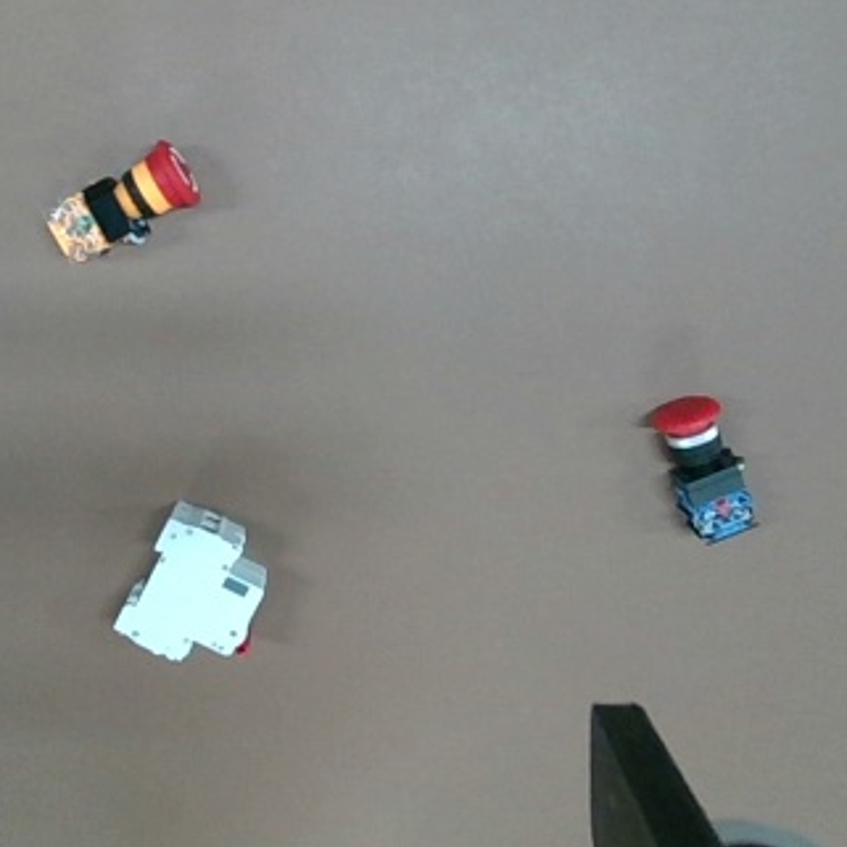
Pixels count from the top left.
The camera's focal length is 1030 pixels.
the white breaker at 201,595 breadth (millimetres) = 60
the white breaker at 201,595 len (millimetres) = 84
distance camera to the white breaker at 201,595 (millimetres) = 564
